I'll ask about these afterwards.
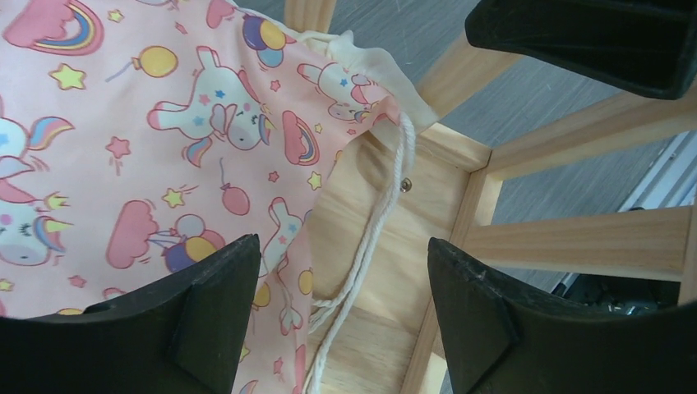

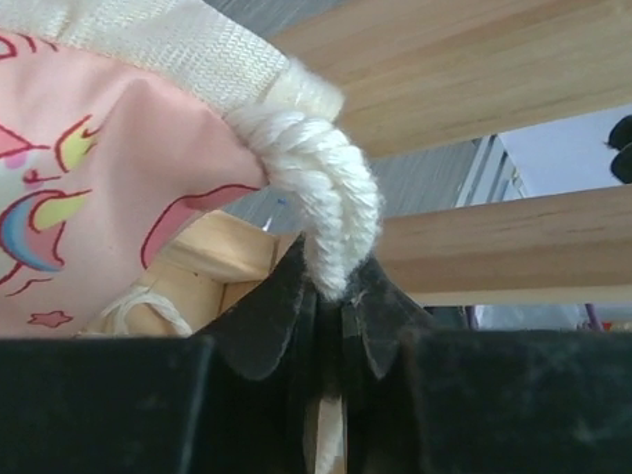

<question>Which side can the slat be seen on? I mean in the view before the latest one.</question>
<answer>right</answer>
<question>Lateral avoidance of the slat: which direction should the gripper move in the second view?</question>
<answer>left</answer>
